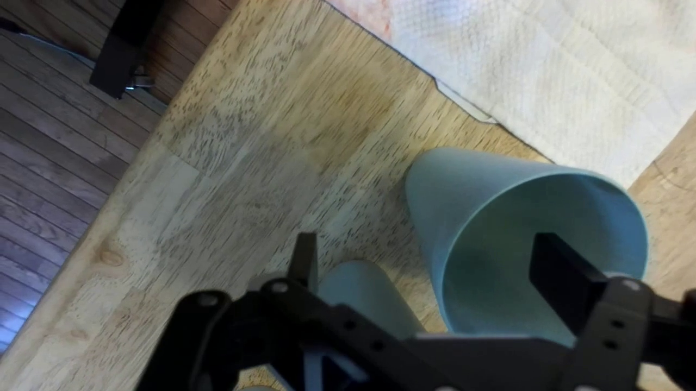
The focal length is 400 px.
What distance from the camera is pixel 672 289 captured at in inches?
13.22

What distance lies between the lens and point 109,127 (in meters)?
1.113

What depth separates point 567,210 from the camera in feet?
0.677

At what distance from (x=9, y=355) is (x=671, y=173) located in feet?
1.660

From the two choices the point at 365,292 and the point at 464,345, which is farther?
the point at 365,292

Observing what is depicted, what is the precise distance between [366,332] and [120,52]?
3.563 ft

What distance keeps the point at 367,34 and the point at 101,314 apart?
266 mm

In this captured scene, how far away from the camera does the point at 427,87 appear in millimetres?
258

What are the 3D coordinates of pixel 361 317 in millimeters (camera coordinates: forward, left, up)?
(95, -3, -28)

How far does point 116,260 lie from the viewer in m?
0.274

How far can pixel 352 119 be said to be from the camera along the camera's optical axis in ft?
0.851

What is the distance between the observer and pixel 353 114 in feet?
0.847

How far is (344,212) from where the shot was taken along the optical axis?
0.280 m

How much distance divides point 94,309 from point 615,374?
31.6 cm

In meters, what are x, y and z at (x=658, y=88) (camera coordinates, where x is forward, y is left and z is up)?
(0.274, -0.211, 0.076)

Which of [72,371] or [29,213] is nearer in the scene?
[72,371]

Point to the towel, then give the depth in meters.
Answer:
(544, 82), 0.263 meters

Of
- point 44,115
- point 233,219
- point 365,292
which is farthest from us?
point 44,115
